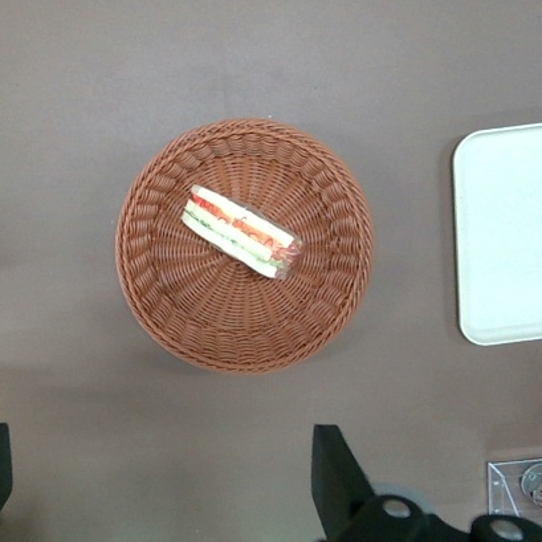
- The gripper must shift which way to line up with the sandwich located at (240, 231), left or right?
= right
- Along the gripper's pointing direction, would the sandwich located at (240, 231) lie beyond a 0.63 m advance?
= Nope.
